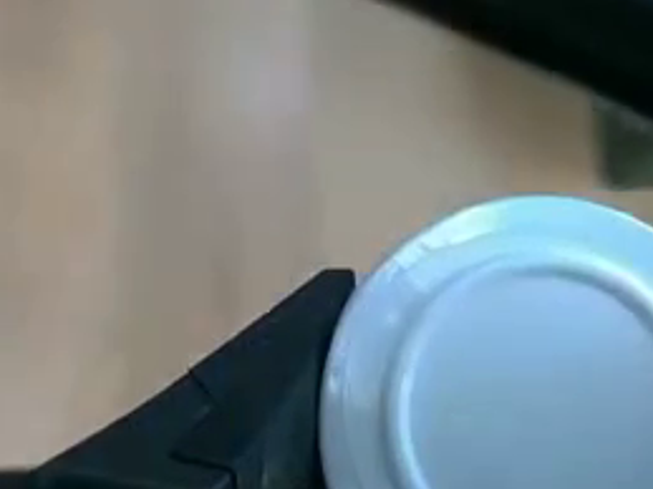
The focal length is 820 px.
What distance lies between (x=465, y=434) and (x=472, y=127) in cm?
15.1

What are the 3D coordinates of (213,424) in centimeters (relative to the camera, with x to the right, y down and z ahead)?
(-0.9, 1.4, 6.9)

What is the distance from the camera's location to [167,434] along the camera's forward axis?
68 millimetres

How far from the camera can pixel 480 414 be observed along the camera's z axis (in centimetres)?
7.9

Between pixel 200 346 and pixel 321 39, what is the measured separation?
10.6 centimetres

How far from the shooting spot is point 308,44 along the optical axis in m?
0.27

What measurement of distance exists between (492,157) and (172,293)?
10.5 centimetres

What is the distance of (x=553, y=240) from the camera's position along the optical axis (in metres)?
0.08

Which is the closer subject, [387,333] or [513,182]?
[387,333]

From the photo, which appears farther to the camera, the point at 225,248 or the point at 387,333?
the point at 225,248

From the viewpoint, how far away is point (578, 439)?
0.254 ft

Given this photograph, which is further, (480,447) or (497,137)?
(497,137)

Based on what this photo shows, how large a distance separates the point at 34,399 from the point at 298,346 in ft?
0.61

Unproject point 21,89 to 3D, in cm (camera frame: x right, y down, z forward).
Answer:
(-9.5, -5.0, 27.1)

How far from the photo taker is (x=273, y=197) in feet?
0.86

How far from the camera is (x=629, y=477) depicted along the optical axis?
0.250 ft

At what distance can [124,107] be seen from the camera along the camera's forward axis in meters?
0.27
